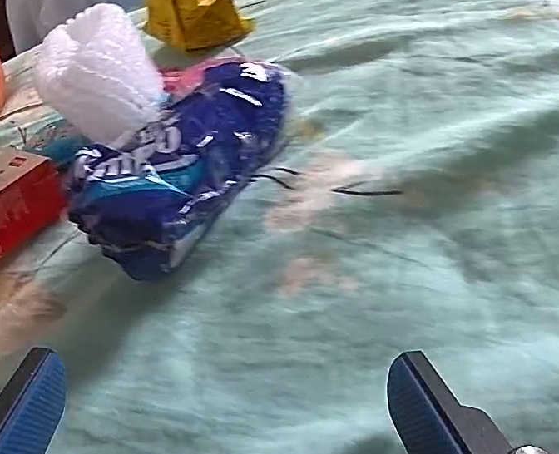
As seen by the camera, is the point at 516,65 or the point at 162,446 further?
the point at 516,65

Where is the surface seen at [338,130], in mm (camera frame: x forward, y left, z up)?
(213, -25, 41)

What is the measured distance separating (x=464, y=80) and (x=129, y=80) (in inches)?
6.01

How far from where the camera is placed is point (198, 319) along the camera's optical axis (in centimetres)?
17.4

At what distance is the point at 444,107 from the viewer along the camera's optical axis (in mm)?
200

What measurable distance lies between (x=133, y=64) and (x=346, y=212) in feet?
0.417

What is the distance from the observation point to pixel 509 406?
0.118 m

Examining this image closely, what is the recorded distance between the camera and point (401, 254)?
0.164 metres

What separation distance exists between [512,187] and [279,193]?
0.087m

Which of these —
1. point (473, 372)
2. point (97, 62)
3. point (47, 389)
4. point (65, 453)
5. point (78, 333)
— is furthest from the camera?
point (97, 62)

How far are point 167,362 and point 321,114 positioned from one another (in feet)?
0.404

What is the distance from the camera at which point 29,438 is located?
0.089 meters

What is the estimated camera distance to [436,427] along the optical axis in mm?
90

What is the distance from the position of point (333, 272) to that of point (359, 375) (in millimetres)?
38

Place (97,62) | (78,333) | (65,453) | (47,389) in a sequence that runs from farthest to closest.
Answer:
(97,62)
(78,333)
(65,453)
(47,389)

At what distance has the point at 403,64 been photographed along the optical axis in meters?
0.225

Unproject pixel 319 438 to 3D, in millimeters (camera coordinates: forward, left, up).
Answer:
(133, -12, -58)

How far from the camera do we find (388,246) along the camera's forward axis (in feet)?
0.548

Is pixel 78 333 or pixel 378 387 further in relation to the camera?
pixel 78 333

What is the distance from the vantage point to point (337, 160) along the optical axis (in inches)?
7.88

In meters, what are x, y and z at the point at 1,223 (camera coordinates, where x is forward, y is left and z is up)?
(0.220, 0.132, 0.001)

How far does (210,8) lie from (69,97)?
113 mm
